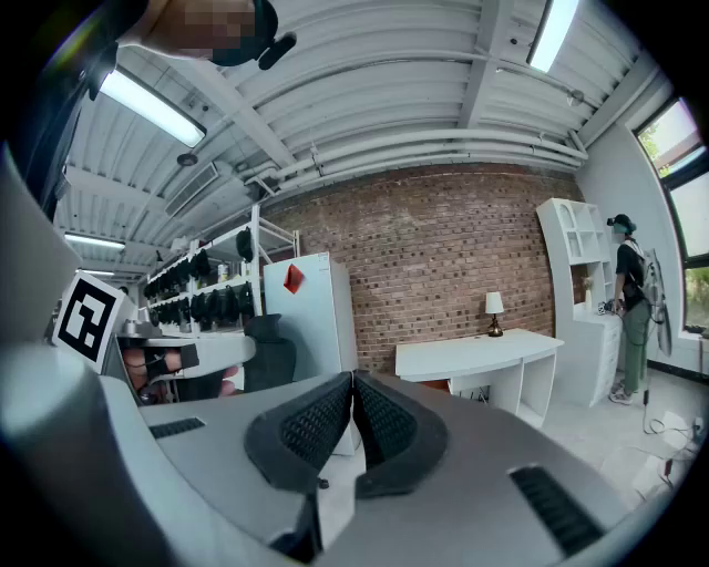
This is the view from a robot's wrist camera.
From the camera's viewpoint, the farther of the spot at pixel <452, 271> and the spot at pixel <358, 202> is the spot at pixel <358, 202>.
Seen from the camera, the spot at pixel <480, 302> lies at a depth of 1.34 meters.
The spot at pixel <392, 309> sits 1.50 meters from the camera.
